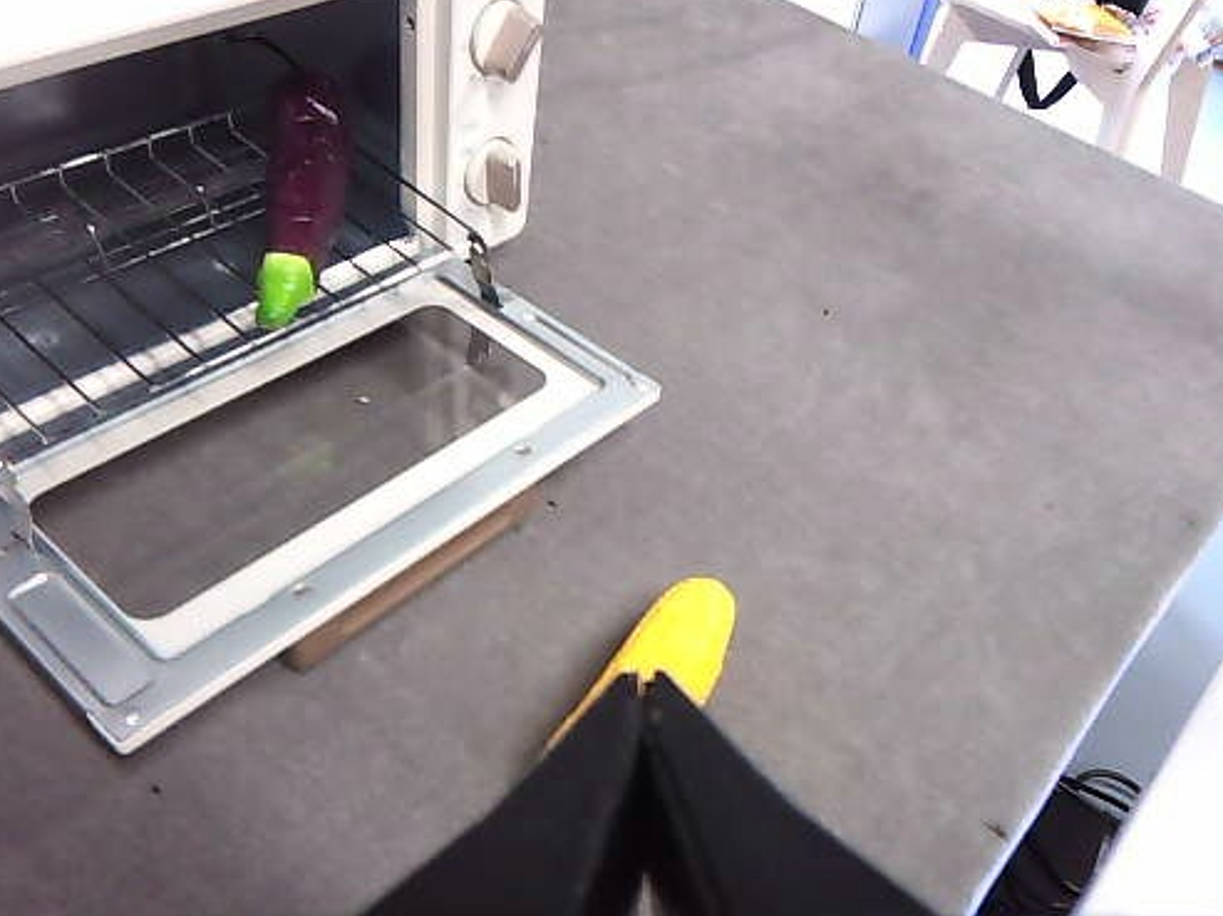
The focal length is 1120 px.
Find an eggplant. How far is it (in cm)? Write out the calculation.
Pixel: (311, 157)
Edge pixels: (269, 198), (343, 205)
Size in the image = √((343 - 269)² + (205 - 198)²) = 74 px
Actual size ≈ 3.4 cm
Depth = focal length · actual size / size in the image = 1120 · 3.4 / 74 = 51.5 cm
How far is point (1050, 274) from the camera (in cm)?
77.2
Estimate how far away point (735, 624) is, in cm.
51.7
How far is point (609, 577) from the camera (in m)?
0.526
